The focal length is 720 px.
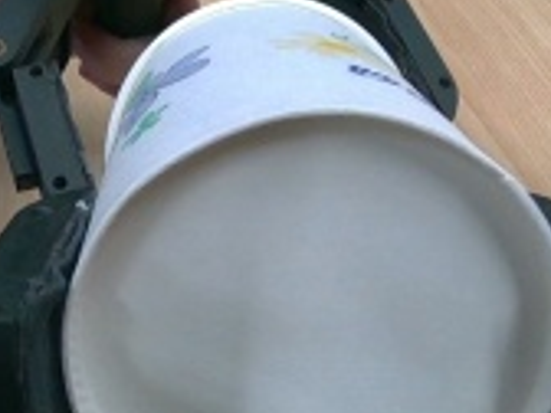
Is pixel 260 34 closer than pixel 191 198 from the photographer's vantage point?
No

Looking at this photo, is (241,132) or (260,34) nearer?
(241,132)

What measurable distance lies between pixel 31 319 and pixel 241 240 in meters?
0.022

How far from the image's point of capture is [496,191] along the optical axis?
0.072 m

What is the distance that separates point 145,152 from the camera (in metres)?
0.073

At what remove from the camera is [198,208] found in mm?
70

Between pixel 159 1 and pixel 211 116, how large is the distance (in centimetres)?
16.3

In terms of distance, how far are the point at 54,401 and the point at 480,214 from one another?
0.159ft

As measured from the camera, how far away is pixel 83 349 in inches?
2.89

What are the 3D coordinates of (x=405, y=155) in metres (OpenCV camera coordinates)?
(0.012, -0.005, 0.070)

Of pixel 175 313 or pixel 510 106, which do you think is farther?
pixel 510 106

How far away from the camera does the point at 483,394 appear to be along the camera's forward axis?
7.9 cm

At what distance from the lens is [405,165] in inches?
2.77

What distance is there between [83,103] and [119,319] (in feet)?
1.027

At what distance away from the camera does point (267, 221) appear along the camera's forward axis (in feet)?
0.233

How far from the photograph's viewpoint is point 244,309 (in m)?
0.074

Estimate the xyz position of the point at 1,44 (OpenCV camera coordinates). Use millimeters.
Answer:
(-60, -36, 152)
